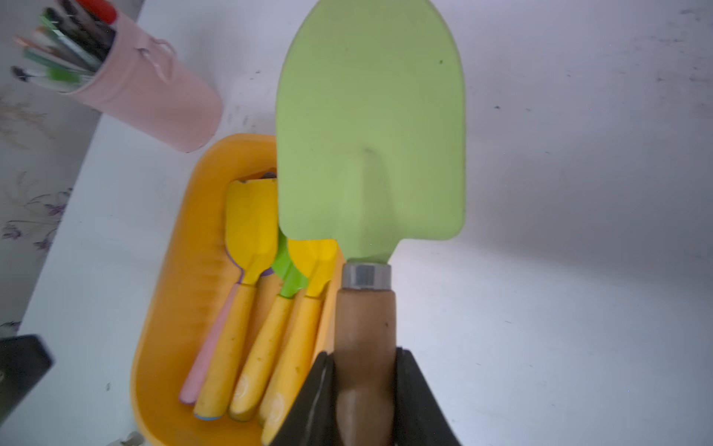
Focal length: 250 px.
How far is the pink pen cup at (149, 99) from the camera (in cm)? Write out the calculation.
Physical size: about 8.3 cm
Opposite edges: (132, 126), (176, 57)
Size in pixels = sqrt((176 - 132)^2 + (126 - 57)^2) = 82 px
Depth = focal length * physical size / size in pixels = 250 * 8.3 / 82 = 25.3 cm
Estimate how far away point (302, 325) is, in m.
0.221
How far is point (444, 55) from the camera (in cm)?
8.8
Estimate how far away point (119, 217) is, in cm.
33.5
